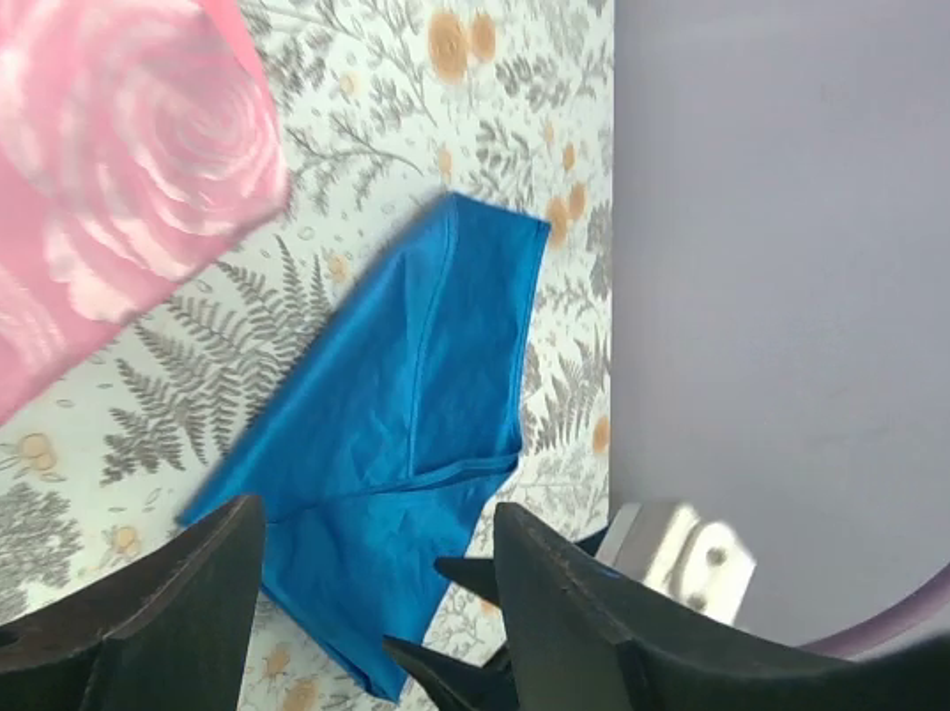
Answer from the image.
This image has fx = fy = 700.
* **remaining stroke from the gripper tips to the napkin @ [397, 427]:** 0.20 m
